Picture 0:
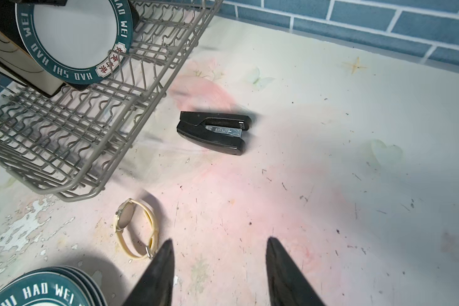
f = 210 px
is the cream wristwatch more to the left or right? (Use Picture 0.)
Left
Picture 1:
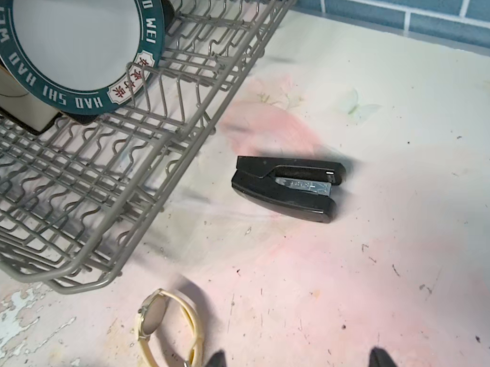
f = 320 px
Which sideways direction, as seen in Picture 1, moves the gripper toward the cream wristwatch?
Left
